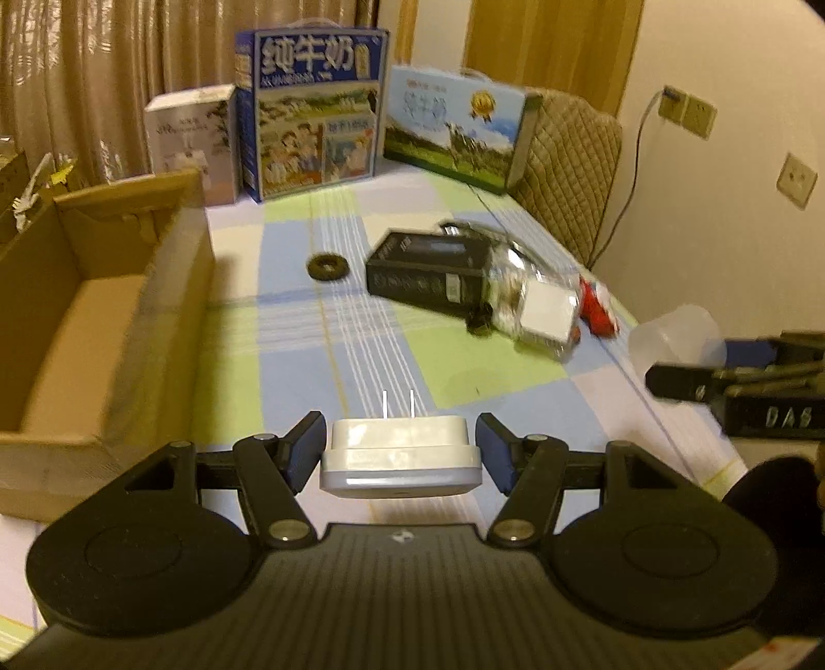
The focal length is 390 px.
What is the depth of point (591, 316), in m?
0.415
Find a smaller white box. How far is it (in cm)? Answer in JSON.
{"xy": [190, 127], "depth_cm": 44.4}
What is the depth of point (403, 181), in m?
0.678
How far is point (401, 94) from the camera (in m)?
0.655
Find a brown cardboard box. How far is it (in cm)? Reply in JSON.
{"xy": [104, 284], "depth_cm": 38.6}
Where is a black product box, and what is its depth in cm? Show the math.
Pixel: (439, 273)
Edges: (366, 262), (485, 279)
Size in the image = sqrt((485 - 366)**2 + (279 - 262)**2) = 120 px
Real size ~ 12.5 cm
Depth = focal length * real size / size in the image = 390 * 12.5 / 120 = 40.6 cm
